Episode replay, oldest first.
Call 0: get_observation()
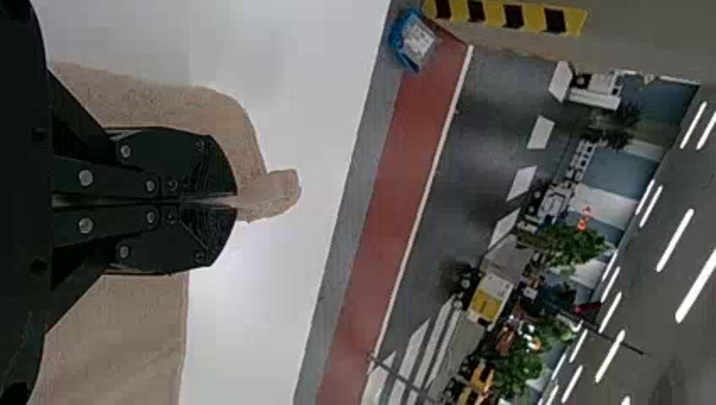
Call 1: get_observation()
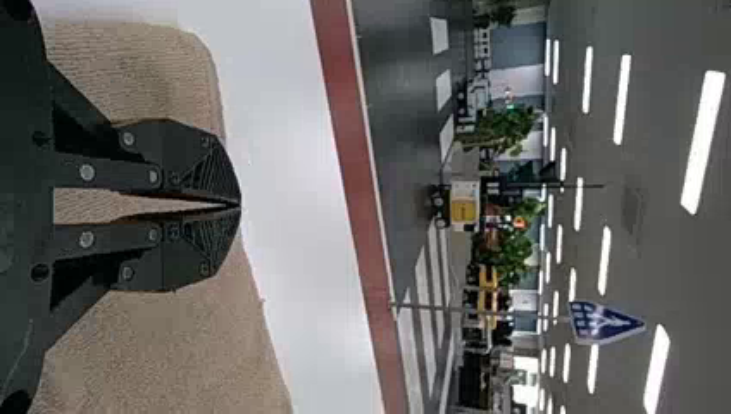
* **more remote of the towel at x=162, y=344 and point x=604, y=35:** Point x=604, y=35.
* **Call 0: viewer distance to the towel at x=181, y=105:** 0.3 meters.
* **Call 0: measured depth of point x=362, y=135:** 2.1 meters.
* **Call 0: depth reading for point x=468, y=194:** 4.3 meters.
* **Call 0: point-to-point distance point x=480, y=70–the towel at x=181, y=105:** 3.3 meters.
